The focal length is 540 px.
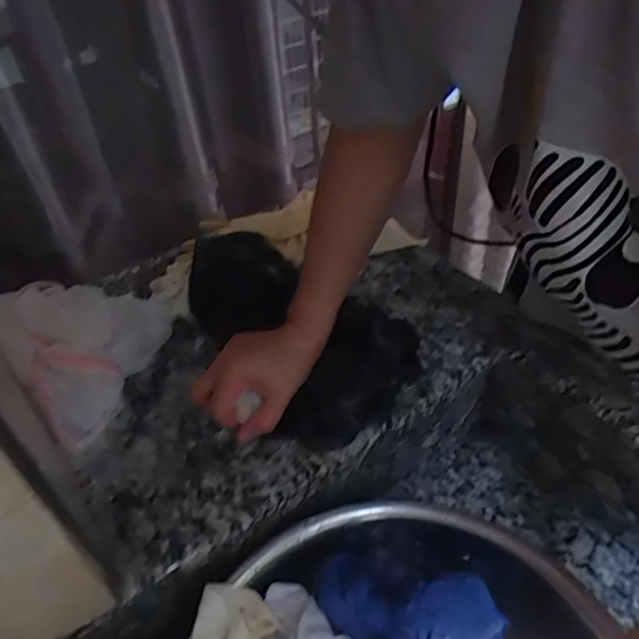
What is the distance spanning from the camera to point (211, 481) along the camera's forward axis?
0.473m

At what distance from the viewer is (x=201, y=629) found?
0.424 m

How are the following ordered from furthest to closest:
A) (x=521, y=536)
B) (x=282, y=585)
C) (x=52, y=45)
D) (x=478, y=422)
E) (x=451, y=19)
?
(x=52, y=45)
(x=478, y=422)
(x=521, y=536)
(x=282, y=585)
(x=451, y=19)

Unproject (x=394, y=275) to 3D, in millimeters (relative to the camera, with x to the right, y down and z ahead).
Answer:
(95, -55, 694)

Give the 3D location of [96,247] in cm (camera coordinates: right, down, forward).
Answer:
(-35.7, -11.4, 85.6)

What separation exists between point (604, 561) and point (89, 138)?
39.33 inches

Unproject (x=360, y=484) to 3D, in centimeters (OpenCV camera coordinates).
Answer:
(4.3, 17.6, 57.7)

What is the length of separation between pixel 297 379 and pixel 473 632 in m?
0.250

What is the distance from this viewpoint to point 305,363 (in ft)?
1.669

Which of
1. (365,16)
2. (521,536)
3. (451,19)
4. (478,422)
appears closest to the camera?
(451,19)

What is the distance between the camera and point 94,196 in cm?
91.1

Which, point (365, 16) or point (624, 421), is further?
point (624, 421)

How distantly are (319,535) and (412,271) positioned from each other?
1.136 ft

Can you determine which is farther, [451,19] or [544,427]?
[544,427]

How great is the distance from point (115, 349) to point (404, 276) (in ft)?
1.168

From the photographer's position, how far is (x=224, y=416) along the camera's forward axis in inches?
19.39

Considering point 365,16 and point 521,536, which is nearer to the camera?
point 365,16

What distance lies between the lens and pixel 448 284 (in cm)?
65.8

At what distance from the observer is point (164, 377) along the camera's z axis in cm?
56.9

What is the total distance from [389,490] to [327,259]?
0.960ft

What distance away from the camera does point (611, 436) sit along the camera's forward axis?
0.517 meters

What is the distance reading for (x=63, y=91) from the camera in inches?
36.47

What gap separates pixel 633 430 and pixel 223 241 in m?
0.453
